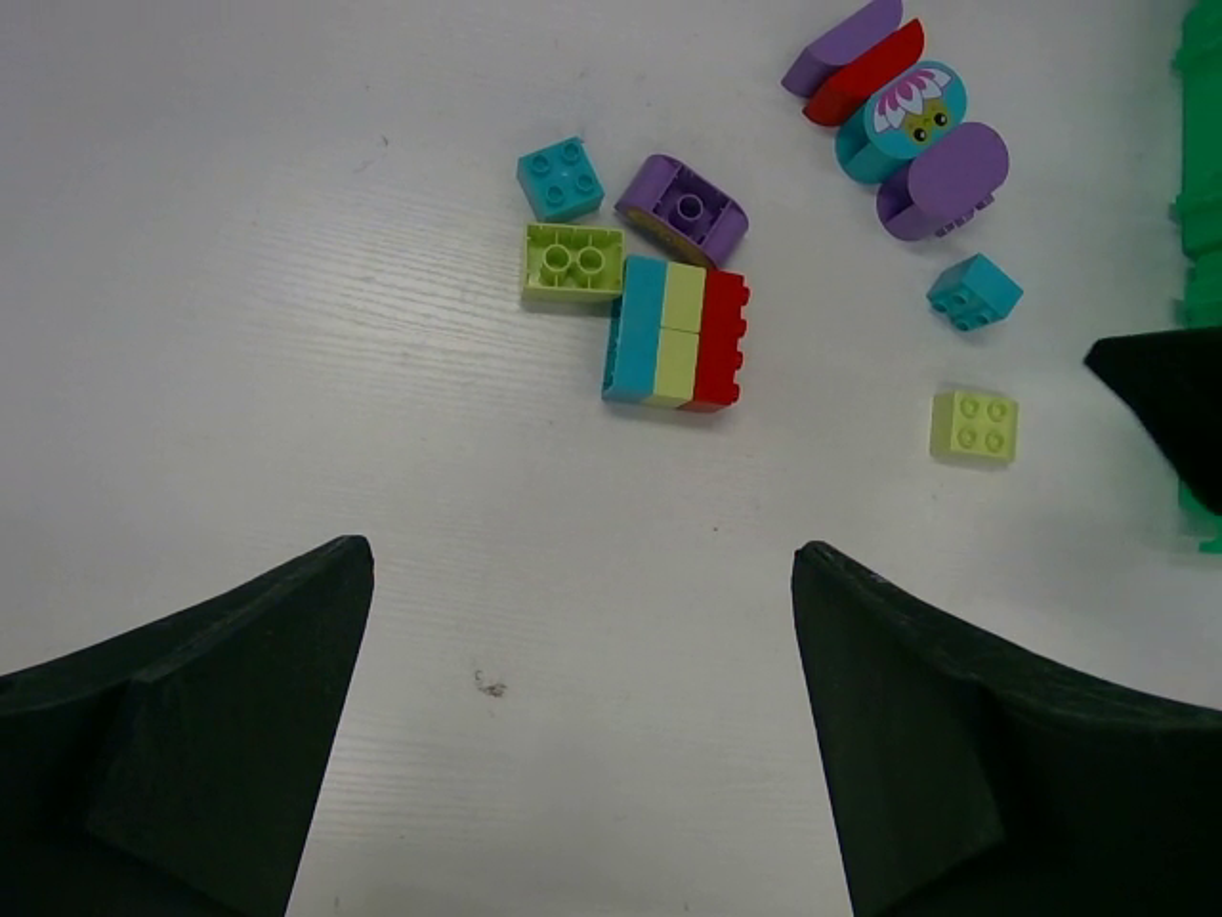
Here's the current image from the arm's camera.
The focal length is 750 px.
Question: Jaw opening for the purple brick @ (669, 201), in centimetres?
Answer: approx. 3.7 cm

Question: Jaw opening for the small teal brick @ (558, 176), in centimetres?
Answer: approx. 3.4 cm

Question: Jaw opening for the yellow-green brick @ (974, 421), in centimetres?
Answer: approx. 4.4 cm

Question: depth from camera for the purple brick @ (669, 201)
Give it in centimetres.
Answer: approx. 36.6 cm

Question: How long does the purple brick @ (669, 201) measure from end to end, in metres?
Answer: approx. 0.059 m

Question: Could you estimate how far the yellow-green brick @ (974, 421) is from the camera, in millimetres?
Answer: approx. 383 mm

